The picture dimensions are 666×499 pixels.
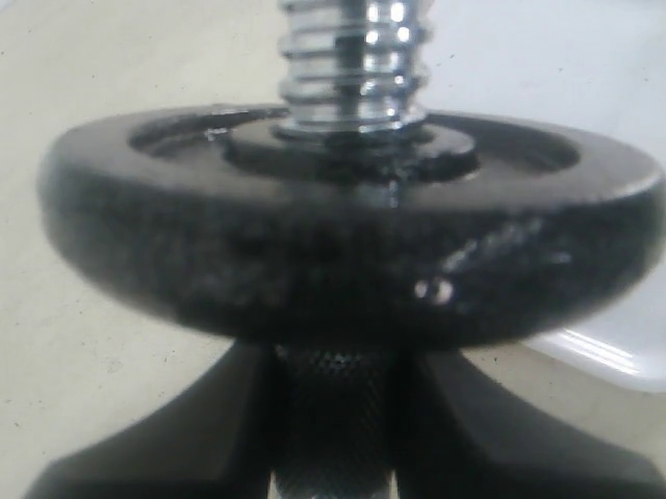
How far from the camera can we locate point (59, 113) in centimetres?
40.4

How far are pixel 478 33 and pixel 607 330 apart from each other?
209 millimetres

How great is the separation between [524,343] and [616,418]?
47 millimetres

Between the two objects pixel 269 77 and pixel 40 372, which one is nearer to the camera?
pixel 40 372

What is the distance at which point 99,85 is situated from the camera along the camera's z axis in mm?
411

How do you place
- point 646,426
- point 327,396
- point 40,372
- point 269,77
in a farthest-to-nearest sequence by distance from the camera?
point 269,77, point 40,372, point 646,426, point 327,396

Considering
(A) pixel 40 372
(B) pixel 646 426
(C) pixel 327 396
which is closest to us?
(C) pixel 327 396

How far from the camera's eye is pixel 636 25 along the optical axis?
1.057ft

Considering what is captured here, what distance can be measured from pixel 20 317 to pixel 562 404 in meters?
0.308

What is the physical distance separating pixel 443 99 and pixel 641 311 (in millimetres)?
165

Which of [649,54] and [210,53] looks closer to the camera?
[649,54]

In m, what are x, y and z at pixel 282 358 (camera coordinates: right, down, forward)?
(-0.009, 0.025, 0.096)

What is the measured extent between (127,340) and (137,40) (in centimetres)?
26.2

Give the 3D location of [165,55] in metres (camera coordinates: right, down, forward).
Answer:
(-0.132, -0.136, 0.411)

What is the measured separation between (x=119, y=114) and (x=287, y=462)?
35.1cm

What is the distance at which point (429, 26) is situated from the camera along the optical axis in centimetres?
36.1

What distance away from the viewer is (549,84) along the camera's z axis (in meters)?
0.316

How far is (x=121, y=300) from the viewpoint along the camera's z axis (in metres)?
0.309

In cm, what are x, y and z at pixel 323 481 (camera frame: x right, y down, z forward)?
(-0.2, 4.9, 9.8)

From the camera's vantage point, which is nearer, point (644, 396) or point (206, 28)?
point (644, 396)

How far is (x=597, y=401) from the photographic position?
0.231 m

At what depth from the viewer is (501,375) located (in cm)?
24.4

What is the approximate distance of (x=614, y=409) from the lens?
228 millimetres
